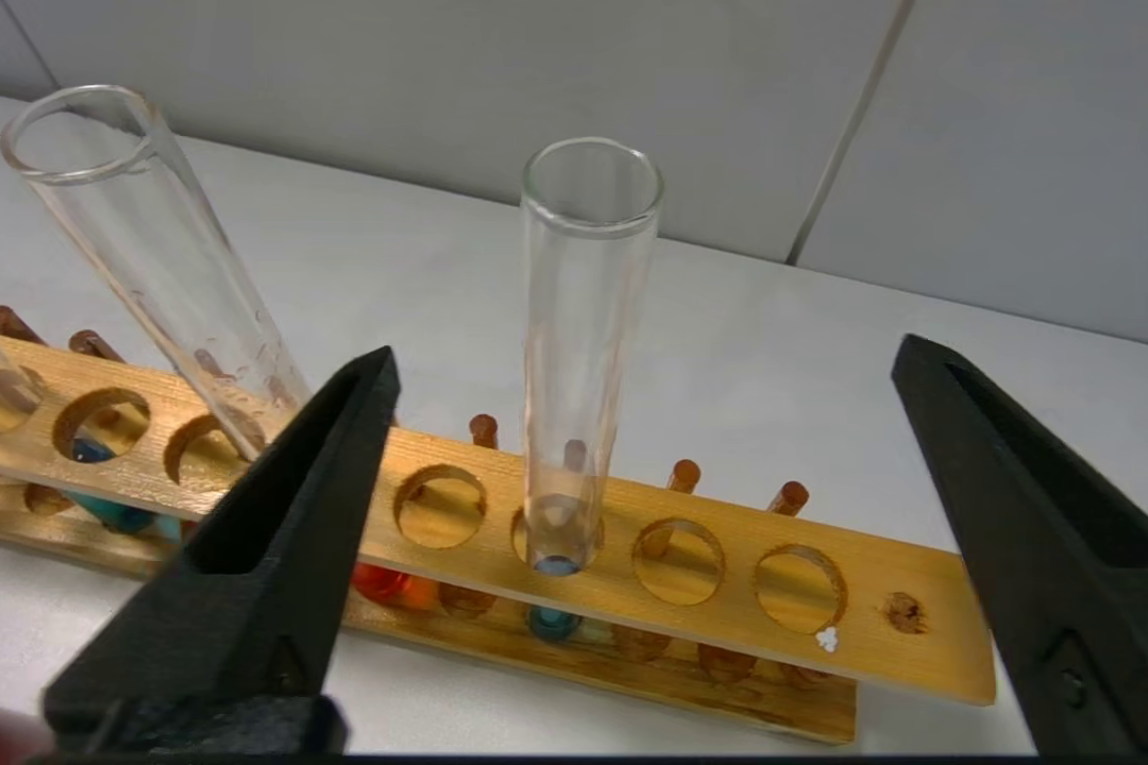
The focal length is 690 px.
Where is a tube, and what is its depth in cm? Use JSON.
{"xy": [89, 141], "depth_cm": 8.8}
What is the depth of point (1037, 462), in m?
0.10
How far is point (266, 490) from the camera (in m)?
0.09
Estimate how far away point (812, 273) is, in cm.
34.7
